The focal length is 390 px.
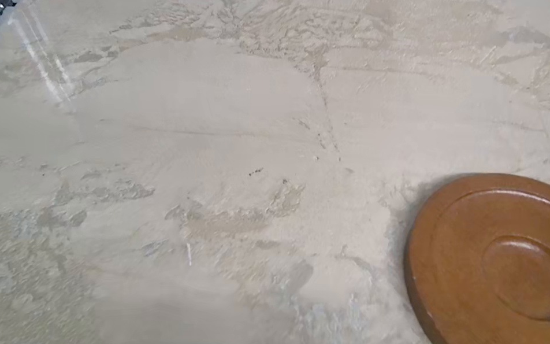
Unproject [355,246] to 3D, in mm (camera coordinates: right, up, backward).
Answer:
(40, -35, -191)

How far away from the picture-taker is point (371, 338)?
6.45 inches

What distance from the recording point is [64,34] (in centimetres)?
31.4

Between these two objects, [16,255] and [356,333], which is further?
[16,255]

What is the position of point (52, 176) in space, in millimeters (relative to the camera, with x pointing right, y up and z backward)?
(-126, -3, -225)

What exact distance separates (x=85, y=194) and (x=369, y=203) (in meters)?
0.15

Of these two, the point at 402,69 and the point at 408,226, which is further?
the point at 402,69

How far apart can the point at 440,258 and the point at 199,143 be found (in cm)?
14.8

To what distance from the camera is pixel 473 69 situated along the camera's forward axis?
0.28 m

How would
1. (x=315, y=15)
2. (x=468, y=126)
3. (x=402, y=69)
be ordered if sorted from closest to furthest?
(x=468, y=126)
(x=402, y=69)
(x=315, y=15)

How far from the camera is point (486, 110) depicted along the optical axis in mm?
250

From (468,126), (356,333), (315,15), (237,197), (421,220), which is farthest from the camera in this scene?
(315,15)

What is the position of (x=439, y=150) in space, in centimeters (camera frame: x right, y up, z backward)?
(9.9, 1.2, -23.0)

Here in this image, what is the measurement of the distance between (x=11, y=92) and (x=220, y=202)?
174mm

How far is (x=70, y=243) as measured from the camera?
197mm

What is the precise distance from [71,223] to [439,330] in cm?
18.4

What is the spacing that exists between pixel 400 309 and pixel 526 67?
20.8cm

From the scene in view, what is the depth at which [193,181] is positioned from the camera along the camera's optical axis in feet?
0.72

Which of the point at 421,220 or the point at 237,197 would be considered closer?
the point at 421,220

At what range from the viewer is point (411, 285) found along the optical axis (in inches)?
6.69

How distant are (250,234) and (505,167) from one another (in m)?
0.15

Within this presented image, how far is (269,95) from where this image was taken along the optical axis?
0.26 meters

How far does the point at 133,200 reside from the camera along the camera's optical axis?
0.21 metres
